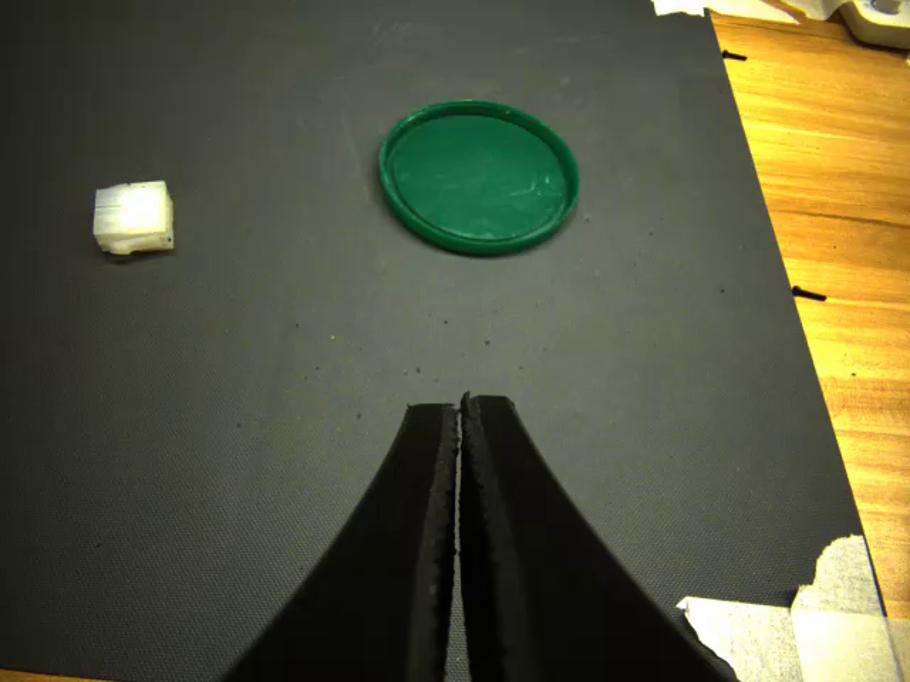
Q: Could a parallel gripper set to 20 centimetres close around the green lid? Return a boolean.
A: True
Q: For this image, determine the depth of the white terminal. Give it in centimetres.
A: That's 36.2 centimetres.
